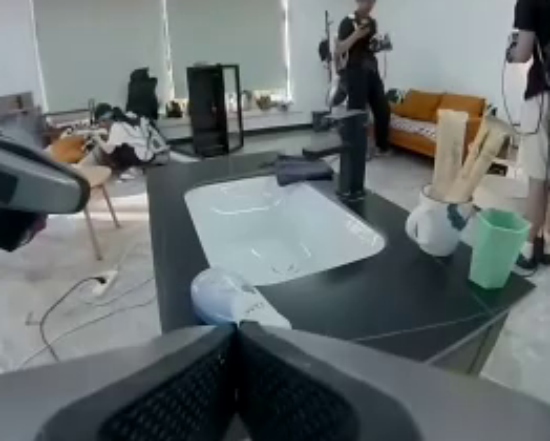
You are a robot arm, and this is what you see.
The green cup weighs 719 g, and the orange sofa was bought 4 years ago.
Estimate depth: the spot at (229,85). Roughly is fine. Roughly 3.4 m
Does the spot at (376,156) or the spot near (227,301) sit farther from the camera? The spot at (376,156)
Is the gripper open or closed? Closed, or very nearly closed
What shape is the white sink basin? Rectangular with rounded corners
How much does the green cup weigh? 719 g
Of the spot at (43,32) and the spot at (250,360), which lies nearer to the camera? The spot at (250,360)
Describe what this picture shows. A robot gripper reaches toward a dark countertop with a white sink, a black faucet, a green cup and a white mug of wooden utensils, with people and an orange sofa in the room behind.
I need to know which is nearer the camera, the spot at (26,5) or the spot at (87,236). The spot at (87,236)
